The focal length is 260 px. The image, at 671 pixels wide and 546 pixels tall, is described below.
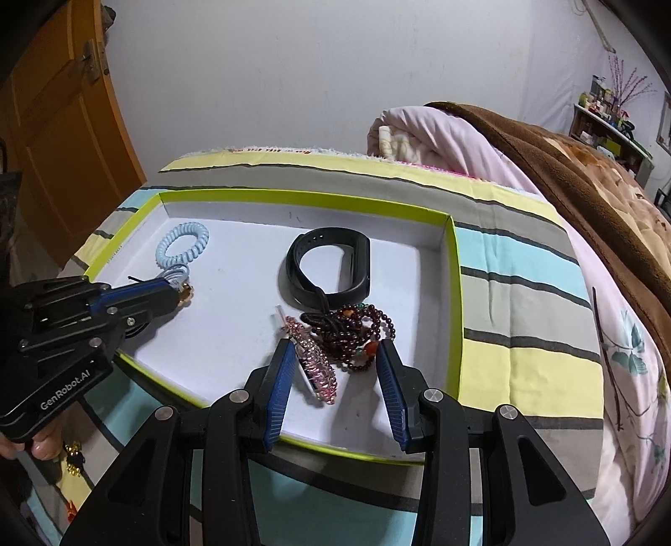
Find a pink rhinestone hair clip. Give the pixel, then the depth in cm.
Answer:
(315, 363), 12.2 cm

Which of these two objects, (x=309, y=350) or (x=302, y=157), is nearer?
(x=309, y=350)

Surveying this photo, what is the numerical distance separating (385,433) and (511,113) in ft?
5.886

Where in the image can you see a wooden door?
[55, 126]

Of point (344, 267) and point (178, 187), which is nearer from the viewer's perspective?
point (344, 267)

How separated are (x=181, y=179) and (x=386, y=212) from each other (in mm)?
295

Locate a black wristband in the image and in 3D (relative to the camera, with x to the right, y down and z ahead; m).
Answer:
(329, 267), at (-0.003, -0.010, 0.177)

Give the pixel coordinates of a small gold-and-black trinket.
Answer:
(76, 458)

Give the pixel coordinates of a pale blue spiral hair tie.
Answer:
[183,244]

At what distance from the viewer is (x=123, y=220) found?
0.251 m

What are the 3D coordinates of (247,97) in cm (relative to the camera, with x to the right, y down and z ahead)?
(-37.9, -80.3, 86.9)

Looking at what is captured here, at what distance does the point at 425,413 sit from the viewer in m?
0.073

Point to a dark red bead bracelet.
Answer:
[361,332]

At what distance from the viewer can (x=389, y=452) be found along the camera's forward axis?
0.103 metres

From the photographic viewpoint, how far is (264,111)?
3.083 ft

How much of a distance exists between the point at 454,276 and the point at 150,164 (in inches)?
56.66

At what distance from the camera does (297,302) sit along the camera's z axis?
0.159 metres

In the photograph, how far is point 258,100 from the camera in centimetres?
89.2

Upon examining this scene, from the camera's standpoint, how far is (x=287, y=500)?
0.089 meters

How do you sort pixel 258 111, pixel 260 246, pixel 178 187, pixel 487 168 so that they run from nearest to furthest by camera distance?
pixel 260 246, pixel 178 187, pixel 487 168, pixel 258 111

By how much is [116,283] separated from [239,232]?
0.137 m

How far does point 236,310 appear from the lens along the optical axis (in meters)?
0.158

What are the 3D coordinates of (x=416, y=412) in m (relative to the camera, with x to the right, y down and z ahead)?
(0.026, 0.042, 0.072)
